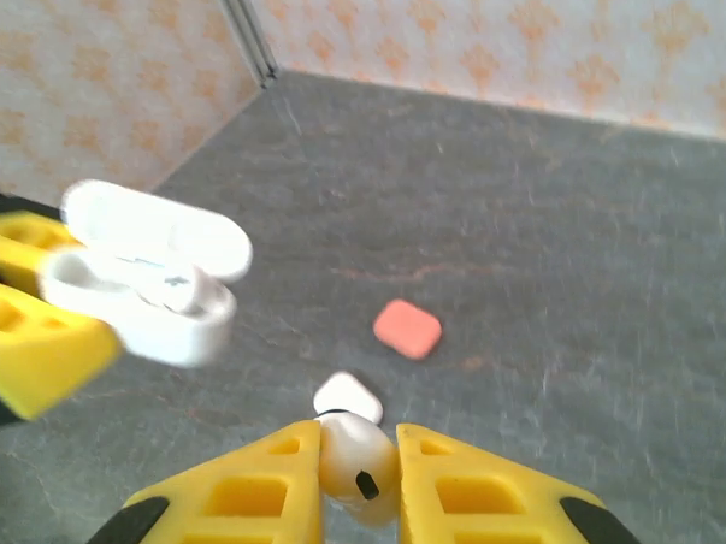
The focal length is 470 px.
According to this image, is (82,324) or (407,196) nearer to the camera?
(82,324)

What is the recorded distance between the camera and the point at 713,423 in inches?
13.20

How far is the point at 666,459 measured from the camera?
33.0 cm

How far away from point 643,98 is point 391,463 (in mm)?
586

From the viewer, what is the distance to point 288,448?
0.081m

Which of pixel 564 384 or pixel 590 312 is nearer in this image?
pixel 564 384

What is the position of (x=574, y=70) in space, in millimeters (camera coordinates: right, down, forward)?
(248, -237, 546)

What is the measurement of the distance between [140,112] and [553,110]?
1.998 ft

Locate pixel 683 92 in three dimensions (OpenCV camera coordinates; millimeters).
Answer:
(341, -192, 495)

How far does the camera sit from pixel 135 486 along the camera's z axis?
42.3 centimetres

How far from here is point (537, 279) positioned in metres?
0.443

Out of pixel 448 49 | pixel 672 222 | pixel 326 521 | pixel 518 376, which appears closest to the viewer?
pixel 326 521

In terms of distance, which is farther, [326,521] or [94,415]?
[94,415]

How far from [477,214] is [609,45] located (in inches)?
9.19

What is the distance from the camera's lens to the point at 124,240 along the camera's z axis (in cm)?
15.5

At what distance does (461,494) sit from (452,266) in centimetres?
41.4

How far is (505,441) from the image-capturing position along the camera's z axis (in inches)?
14.38

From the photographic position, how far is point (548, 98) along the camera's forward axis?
592mm

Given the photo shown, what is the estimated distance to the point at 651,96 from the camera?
20.37 inches

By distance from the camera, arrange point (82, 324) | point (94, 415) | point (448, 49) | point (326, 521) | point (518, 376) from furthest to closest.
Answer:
1. point (448, 49)
2. point (94, 415)
3. point (518, 376)
4. point (326, 521)
5. point (82, 324)

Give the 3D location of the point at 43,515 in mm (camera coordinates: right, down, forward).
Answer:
(-293, 224, 430)

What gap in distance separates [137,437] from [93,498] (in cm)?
6.1

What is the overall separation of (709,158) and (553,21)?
0.221 m
